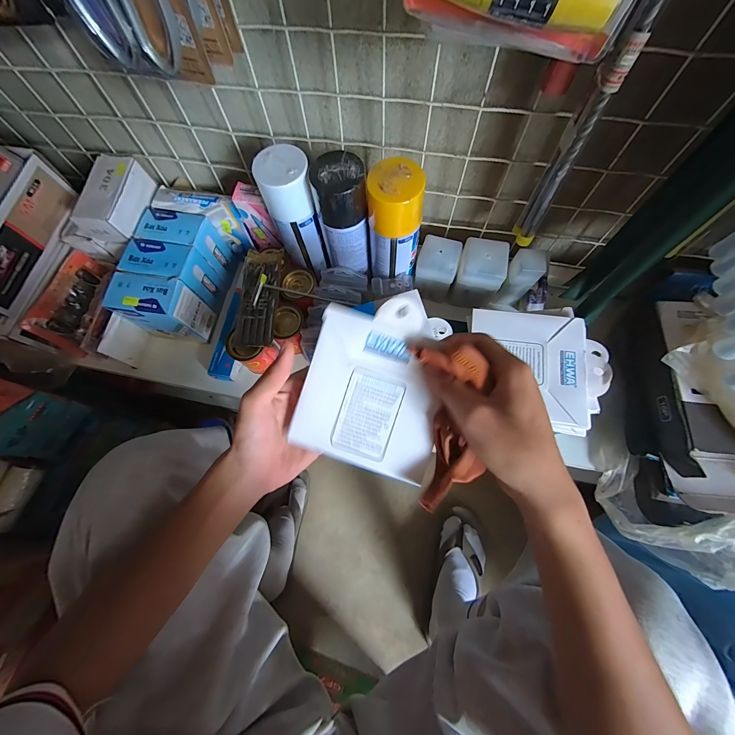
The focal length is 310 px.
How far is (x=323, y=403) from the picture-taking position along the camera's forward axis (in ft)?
0.93

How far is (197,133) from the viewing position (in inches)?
16.48

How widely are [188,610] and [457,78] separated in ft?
2.08

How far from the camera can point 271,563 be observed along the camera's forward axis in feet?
2.00

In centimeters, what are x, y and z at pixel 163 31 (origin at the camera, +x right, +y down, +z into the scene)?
(-17.1, -28.2, 26.1)

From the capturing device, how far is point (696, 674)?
0.802 feet

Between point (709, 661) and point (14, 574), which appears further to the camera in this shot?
point (14, 574)

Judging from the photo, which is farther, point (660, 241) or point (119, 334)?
point (119, 334)

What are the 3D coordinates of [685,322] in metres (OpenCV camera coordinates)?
(0.393, -0.055, 0.384)

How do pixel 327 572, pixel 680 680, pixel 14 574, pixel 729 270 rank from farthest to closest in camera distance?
1. pixel 327 572
2. pixel 14 574
3. pixel 729 270
4. pixel 680 680

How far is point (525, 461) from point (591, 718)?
0.612ft

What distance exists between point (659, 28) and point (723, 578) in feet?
1.87

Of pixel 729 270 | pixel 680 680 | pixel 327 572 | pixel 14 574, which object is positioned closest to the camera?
pixel 680 680

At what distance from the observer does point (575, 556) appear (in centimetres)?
20.5

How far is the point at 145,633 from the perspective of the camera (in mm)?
269

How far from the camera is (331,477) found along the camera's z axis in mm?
788

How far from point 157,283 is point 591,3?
1.570 feet

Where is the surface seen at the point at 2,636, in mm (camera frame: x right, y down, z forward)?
(-484, 358, 414)

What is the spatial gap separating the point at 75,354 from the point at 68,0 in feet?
1.41

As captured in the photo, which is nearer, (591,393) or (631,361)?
(591,393)

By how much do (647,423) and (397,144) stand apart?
1.541ft

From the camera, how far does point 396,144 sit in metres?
0.39

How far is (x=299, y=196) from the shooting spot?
363 mm
